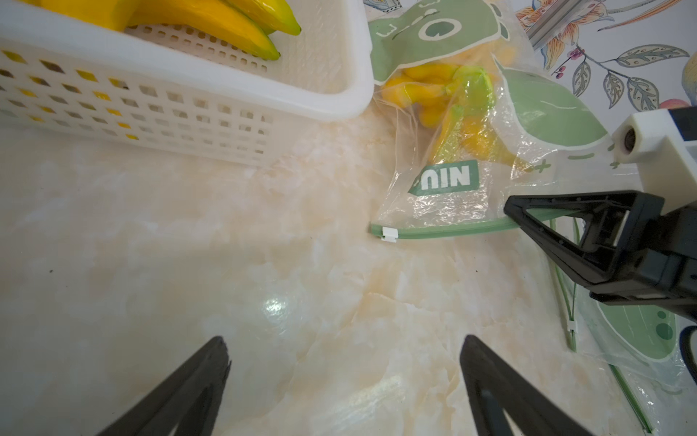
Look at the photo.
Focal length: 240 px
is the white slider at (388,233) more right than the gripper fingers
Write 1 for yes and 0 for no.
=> 1
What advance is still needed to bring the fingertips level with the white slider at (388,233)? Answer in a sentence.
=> Projected onto the approach axis, the distance from the fingertips to the white slider at (388,233) comes to 13 cm.
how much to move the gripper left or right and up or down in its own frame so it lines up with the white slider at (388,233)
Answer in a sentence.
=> To center the white slider at (388,233) on the tool axis, the gripper moves 4 cm to the right and 3 cm down.
